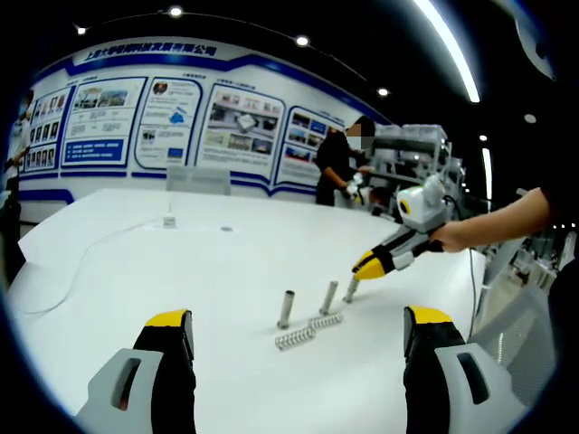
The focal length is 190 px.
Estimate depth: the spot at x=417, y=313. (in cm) 8.4 centimetres
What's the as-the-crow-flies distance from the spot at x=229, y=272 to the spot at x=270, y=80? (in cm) 245.3 centimetres
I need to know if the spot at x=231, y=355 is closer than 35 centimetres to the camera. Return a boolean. True
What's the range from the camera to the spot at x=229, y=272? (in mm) 331 millimetres
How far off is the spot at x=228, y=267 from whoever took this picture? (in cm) 34.8 centimetres
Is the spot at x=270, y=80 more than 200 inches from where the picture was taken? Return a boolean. False
